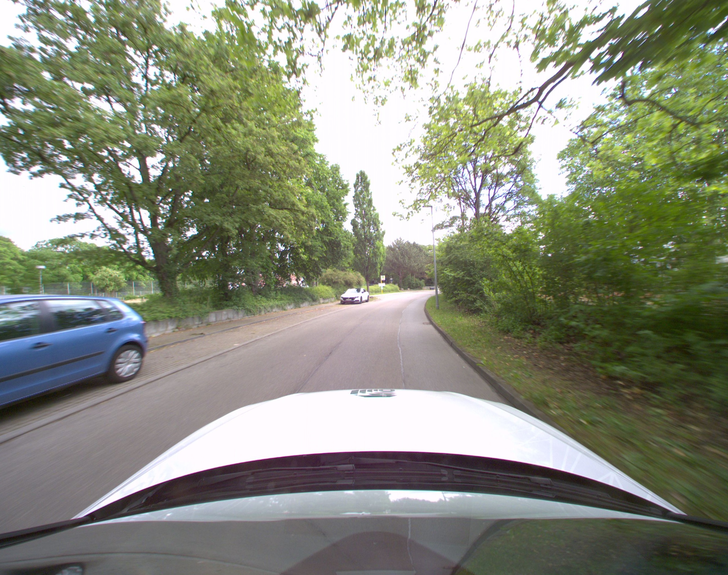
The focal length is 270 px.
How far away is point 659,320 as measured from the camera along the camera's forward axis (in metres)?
3.56

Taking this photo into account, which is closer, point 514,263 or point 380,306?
point 514,263

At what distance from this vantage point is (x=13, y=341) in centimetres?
308

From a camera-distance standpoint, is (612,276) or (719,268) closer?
(719,268)

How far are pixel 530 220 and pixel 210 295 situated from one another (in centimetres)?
1399

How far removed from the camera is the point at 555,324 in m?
6.79

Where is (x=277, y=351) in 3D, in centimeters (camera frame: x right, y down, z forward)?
(-219, 154, 651)

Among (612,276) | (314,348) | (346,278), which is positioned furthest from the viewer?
(346,278)

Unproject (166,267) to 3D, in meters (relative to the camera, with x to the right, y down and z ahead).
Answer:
(-7.93, -0.71, 10.69)

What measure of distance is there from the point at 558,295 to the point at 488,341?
8.14ft

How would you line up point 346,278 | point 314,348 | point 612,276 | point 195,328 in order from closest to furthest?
point 612,276, point 314,348, point 195,328, point 346,278

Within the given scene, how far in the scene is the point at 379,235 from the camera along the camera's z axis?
30591 mm

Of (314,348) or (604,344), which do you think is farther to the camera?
(314,348)

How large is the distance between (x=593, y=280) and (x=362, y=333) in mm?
6076

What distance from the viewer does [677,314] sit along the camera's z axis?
3.22 m

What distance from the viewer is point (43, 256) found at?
250 feet

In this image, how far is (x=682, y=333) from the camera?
125 inches

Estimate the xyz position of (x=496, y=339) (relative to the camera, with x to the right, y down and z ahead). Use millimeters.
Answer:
(3012, 1257, 6430)

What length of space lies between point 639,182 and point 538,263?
83.2 inches

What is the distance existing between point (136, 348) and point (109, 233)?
7.30 metres

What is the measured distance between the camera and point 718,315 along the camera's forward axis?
9.89ft

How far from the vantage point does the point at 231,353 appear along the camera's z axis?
6351mm

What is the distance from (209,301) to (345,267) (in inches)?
1274
